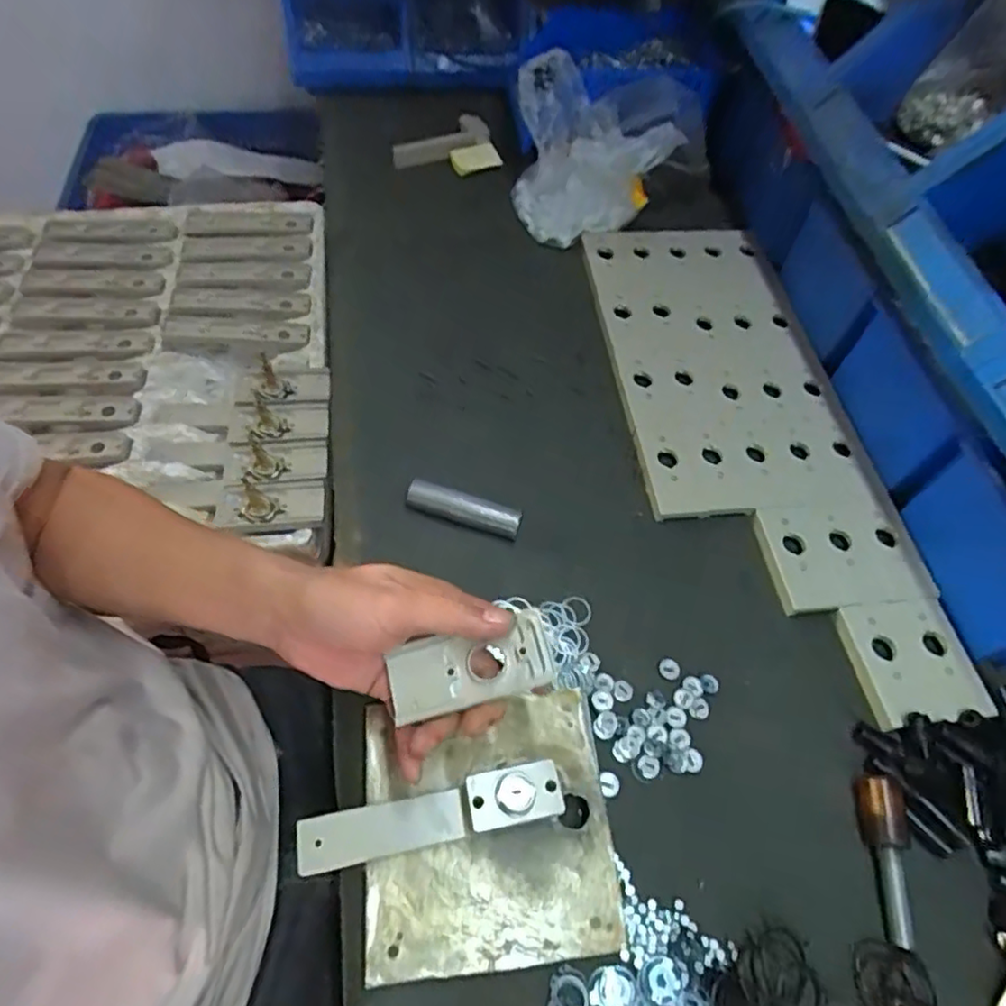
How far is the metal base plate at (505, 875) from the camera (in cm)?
39.0
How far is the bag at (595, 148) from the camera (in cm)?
69.0
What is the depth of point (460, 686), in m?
0.350
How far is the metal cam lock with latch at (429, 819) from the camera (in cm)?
35.9
